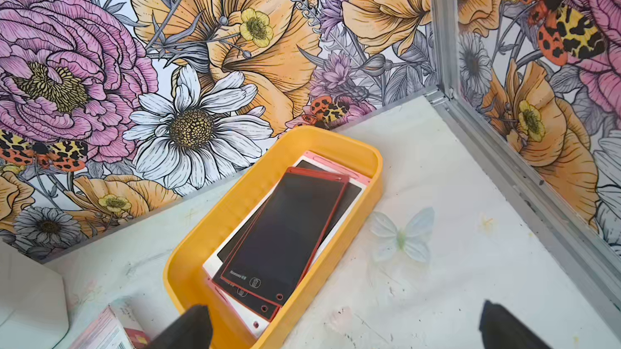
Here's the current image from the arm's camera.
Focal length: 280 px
Q1. Aligning with the storage box at [235, 348]. Lateral correction? Vertical correction in centimeters?
A1. 14 centimeters left and 28 centimeters down should do it.

Q2. Would moving the gripper 6 centimeters in its pointing direction leave it still before the storage box at [235, 348]? True or false?
A2. True.

